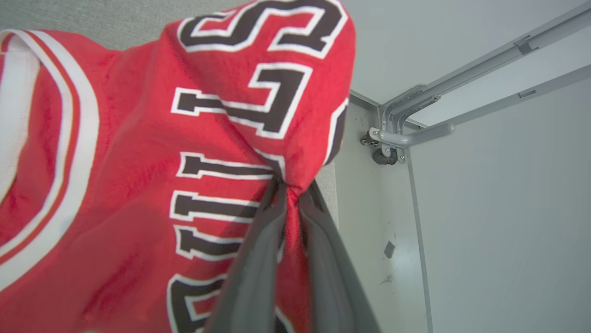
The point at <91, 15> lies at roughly 16 cm from the camera.
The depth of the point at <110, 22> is 17 cm.
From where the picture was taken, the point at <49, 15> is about 15 cm away.
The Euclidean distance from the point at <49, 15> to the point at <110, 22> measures 4 cm.
